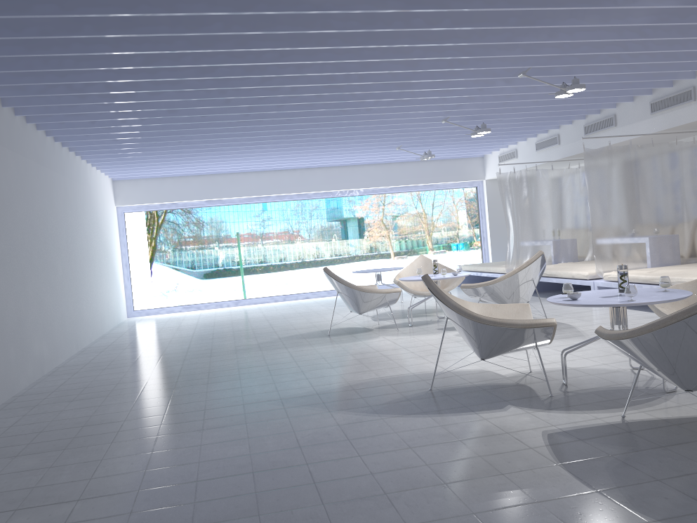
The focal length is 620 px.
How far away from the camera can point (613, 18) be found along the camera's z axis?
15.3ft

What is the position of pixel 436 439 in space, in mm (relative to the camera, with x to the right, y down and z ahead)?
(434, 878, 3080)

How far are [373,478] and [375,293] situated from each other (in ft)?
13.1

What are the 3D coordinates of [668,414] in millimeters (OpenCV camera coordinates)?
(1614, 772, 3148)

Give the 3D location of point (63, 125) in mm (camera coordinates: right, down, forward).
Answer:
(-2991, -1429, 6518)

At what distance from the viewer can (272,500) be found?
2.50m

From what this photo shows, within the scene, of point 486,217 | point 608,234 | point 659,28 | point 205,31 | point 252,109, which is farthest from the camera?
point 486,217

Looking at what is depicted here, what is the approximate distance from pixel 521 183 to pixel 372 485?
765 centimetres

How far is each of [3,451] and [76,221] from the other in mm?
4865

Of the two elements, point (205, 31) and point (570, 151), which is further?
point (570, 151)

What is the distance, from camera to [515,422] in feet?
10.6

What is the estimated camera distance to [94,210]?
9085 mm

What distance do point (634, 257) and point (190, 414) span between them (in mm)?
5682

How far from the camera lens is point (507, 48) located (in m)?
5.25

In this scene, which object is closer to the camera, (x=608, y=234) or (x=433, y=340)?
(x=433, y=340)

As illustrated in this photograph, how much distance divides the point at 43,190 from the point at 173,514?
5089mm

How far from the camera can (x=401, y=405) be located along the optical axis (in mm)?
3753

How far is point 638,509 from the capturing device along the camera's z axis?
7.07 ft

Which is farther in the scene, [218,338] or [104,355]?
[218,338]

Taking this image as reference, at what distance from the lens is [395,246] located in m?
13.8

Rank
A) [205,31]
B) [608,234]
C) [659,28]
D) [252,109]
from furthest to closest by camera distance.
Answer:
[608,234]
[252,109]
[659,28]
[205,31]

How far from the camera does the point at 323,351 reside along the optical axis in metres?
5.88

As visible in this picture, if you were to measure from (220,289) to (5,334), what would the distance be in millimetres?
8079
